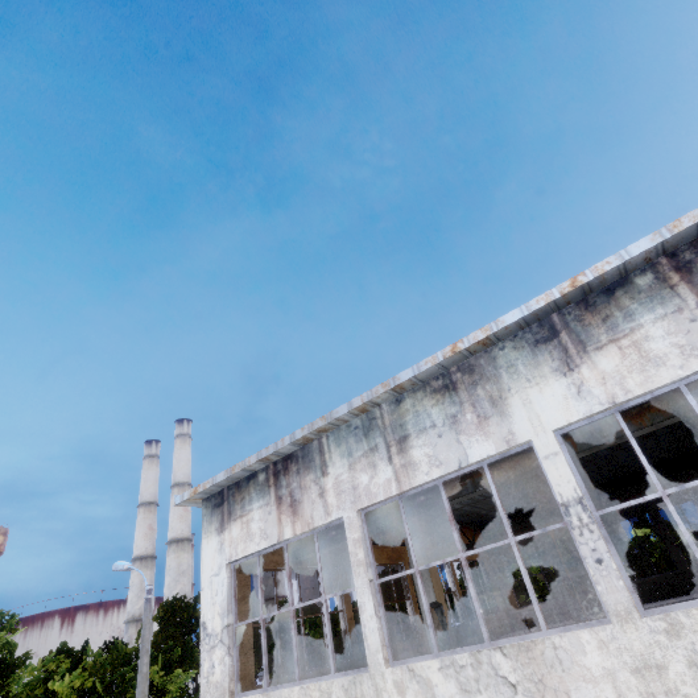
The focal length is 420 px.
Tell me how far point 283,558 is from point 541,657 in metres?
8.47

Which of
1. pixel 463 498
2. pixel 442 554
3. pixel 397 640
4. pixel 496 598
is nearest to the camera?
pixel 463 498

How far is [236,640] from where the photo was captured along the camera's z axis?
9.41 metres

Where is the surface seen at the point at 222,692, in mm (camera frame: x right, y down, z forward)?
(-2675, 7353, 8912)

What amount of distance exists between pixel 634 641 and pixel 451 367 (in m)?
4.84

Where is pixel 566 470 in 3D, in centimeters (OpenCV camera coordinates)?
(335, 189, 623)

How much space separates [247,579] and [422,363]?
308 inches

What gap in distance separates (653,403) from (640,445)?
34.9 feet

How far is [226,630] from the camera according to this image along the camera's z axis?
9.46 m

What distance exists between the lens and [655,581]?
60.2 feet

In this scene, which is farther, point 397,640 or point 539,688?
point 397,640

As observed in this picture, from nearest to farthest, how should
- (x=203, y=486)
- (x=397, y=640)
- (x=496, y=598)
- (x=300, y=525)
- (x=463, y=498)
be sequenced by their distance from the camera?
(x=300, y=525) < (x=463, y=498) < (x=203, y=486) < (x=496, y=598) < (x=397, y=640)

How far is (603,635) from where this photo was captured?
207 inches

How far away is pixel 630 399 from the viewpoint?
19.9 feet

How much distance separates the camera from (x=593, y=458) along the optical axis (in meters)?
17.0

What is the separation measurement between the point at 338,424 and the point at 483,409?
331 centimetres

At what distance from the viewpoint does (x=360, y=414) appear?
9171mm

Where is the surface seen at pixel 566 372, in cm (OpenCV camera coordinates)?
(360, 42, 675)

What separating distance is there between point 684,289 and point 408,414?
4996mm

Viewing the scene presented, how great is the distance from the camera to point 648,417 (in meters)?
8.18

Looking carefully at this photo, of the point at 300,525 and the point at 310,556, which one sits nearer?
the point at 300,525

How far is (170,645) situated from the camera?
2154cm

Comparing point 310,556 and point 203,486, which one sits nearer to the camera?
point 203,486
